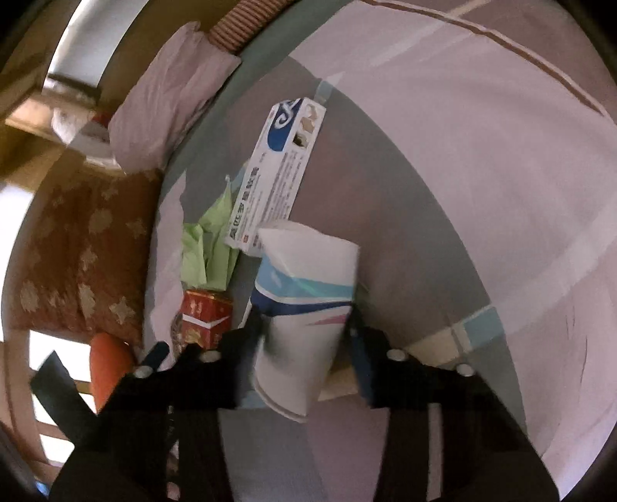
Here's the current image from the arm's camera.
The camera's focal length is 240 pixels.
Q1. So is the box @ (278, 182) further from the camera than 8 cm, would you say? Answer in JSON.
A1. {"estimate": true}

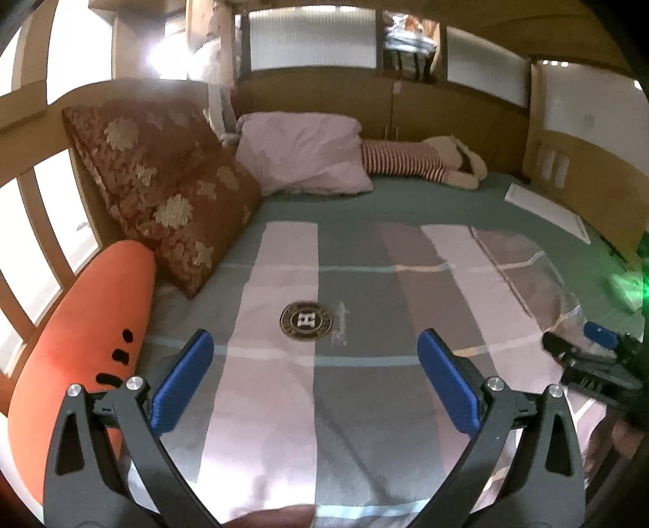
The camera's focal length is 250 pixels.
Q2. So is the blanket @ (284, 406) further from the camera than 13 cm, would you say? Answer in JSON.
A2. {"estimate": true}

